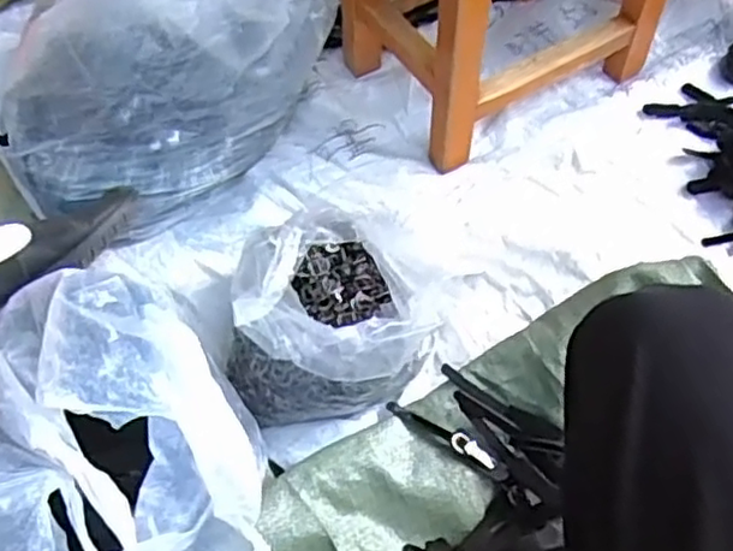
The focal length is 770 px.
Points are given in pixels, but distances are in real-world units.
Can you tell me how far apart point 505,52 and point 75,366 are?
667mm

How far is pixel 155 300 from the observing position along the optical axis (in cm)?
65.5

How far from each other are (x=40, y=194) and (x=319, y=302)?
333mm

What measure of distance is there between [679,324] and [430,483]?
0.36 m

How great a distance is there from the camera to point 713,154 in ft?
2.87

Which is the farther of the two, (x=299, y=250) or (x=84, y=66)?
(x=84, y=66)

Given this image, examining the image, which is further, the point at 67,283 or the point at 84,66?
the point at 84,66

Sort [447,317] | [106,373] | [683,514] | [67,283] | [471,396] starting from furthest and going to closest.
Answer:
[447,317] → [471,396] → [67,283] → [106,373] → [683,514]

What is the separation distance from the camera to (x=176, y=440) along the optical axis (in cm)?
59.8

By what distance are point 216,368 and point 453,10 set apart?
0.41 metres

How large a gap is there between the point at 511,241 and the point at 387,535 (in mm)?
339

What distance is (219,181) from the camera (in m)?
0.85

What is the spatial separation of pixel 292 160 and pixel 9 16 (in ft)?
1.57

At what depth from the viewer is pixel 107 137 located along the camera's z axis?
0.78 m

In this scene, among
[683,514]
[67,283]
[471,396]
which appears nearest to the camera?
[683,514]

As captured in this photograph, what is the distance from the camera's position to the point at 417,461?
694mm

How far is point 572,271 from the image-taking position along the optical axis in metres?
0.81

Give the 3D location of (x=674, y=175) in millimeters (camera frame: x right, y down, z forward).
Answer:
(351, -114, 874)

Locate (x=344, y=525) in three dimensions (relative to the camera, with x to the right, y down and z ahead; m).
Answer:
(-0.019, 0.215, 0.662)

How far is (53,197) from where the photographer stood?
806mm

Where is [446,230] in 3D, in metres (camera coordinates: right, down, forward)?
(0.086, -0.048, 0.825)

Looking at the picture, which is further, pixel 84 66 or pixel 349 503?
pixel 84 66

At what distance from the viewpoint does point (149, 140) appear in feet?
2.59
